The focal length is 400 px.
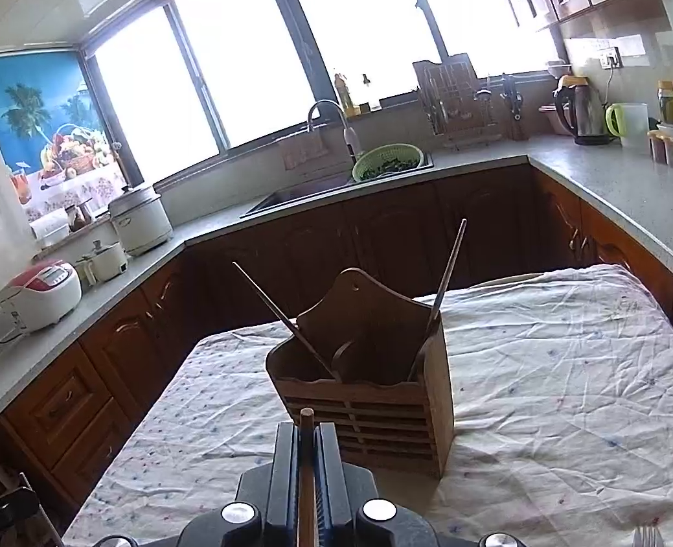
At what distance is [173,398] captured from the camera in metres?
0.585

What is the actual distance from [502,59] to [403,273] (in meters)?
1.286

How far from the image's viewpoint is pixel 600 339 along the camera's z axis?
0.413 m

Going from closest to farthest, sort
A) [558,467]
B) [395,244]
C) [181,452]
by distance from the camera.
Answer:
[558,467] → [181,452] → [395,244]

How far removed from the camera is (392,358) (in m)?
0.350

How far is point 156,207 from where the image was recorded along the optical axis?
1760 millimetres

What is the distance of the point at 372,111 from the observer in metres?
1.797

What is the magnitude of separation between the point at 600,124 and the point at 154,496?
5.366 ft

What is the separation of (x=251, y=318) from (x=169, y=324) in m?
0.401

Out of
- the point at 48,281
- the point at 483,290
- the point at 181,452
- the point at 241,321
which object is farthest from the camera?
the point at 241,321

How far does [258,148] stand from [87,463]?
166.1 cm

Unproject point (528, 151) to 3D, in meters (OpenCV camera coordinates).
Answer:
(0.691, -0.456, 1.274)

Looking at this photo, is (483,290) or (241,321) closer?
(483,290)

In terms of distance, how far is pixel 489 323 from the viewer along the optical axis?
525 mm

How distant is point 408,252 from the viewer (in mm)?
1486

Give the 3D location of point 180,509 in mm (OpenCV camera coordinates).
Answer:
(-171, 257, 361)

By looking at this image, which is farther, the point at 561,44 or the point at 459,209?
the point at 561,44

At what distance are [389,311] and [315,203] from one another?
3.857 ft

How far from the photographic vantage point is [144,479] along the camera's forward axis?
1.369 feet

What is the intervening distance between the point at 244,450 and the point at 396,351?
228mm

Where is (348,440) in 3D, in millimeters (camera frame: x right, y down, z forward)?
(13, 155, 350)

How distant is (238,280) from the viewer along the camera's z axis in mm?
1681
